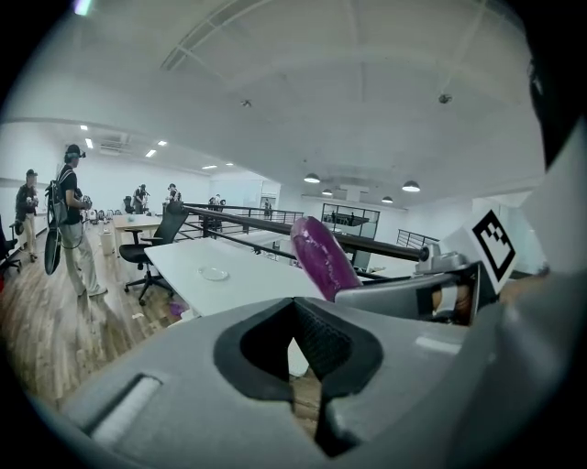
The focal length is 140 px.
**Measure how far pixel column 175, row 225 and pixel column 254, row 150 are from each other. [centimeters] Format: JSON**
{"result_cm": 327}

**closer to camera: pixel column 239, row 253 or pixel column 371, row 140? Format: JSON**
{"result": "pixel column 239, row 253"}

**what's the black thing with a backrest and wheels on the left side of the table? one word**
chair

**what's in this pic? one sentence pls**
A fisheye view from a gripper in a bright white room with a wood-look floor, showing a purple eggplant near the jaws, a white table with a plate on it, and several people in the background.

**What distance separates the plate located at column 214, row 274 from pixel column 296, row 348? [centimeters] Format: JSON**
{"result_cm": 55}

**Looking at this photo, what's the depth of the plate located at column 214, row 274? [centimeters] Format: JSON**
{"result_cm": 66}

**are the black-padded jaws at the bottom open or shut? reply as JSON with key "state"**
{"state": "open"}

